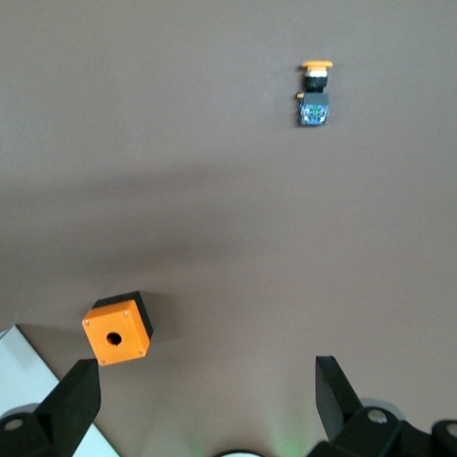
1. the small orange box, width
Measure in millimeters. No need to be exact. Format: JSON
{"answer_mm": 88}
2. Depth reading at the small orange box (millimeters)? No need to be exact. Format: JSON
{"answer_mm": 517}
